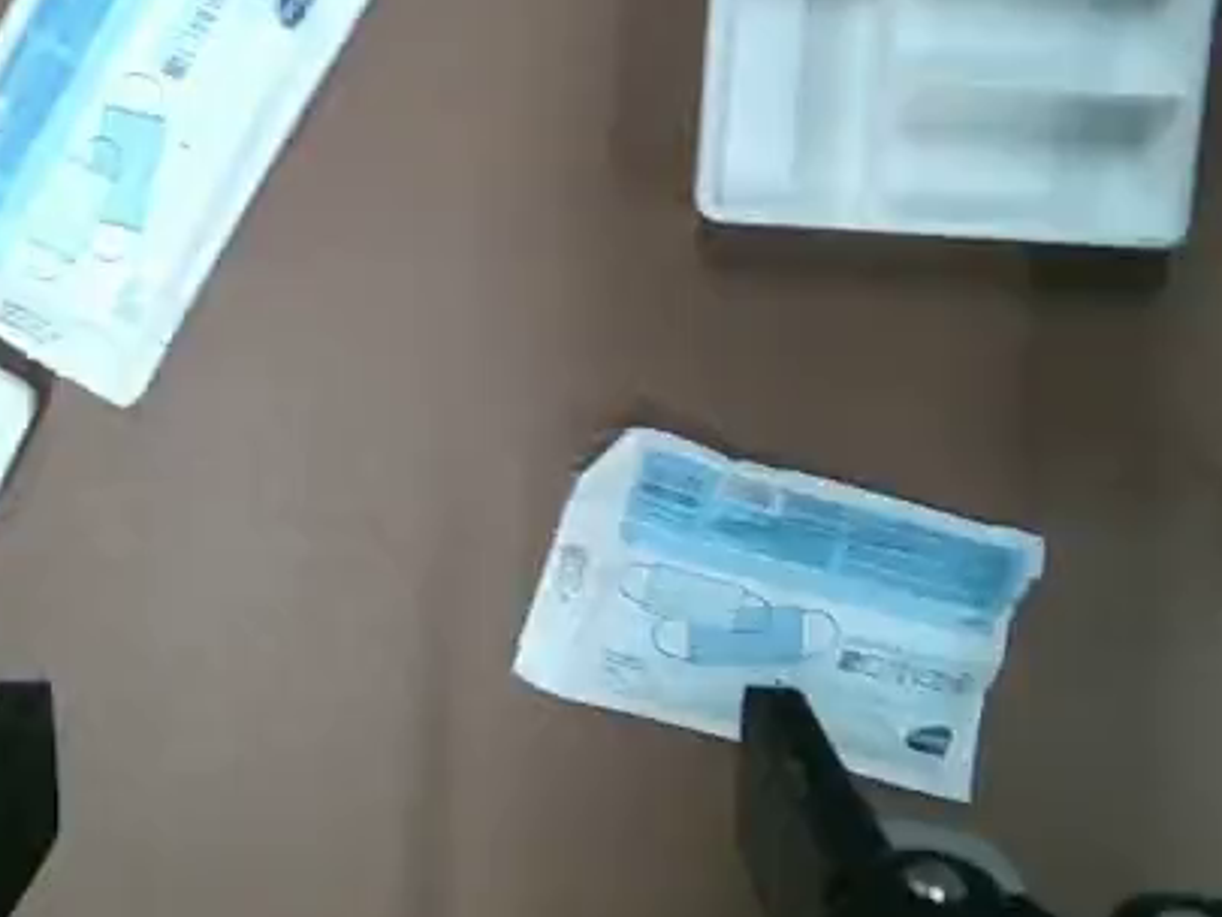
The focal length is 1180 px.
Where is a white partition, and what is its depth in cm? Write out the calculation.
Position in the image: (961, 82)
Edge pixels: (700, 65), (1205, 99)
Size in the image = √((1205 − 700)² + (99 − 65)²) = 506 px
Actual size ≈ 24.0 cm
Distance = focal length × actual size / size in the image = 1180 × 24.0 / 506 = 56.0 cm
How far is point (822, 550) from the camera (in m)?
0.587
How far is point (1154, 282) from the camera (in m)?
0.589
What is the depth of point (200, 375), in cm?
58.9
